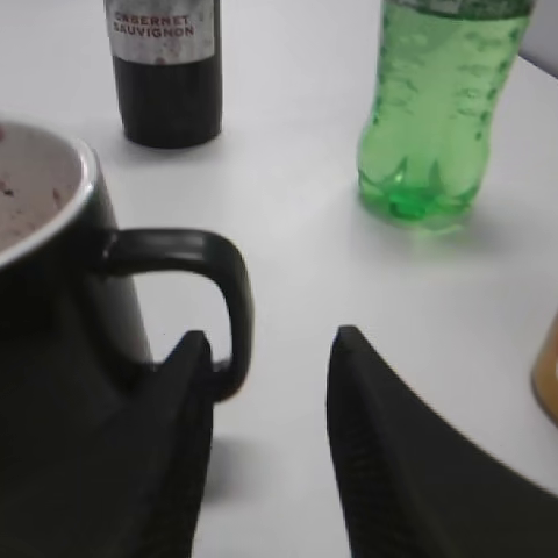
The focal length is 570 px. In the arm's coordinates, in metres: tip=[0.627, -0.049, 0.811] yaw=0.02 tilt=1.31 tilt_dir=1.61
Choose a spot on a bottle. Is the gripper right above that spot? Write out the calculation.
Bottle: pixel (166, 52)
Spot straight below the gripper: (283, 509)
Offset right in the picture ≈ -0.050 m
Offset up in the picture ≈ 0.213 m
Picture right, in the arm's axes = (cos(yaw), sin(yaw)) = (cos(0.02), sin(0.02)) = (1.000, 0.020)
Picture up, in the arm's axes = (-sin(yaw), cos(yaw)) = (-0.020, 1.000)
Move = offset right · picture right + offset up · picture up = -0.050 · (1.000, 0.020) + 0.213 · (-0.020, 1.000) = (-0.054, 0.212) m
Target = tip + move = (0.627, -0.049) + (-0.054, 0.212) = (0.573, 0.163) m
Length of the move = √((-0.054)² + 0.212²) = 0.219 m
Lined up (within 0.02 m)? 0.219 ≥ 0.02, so no
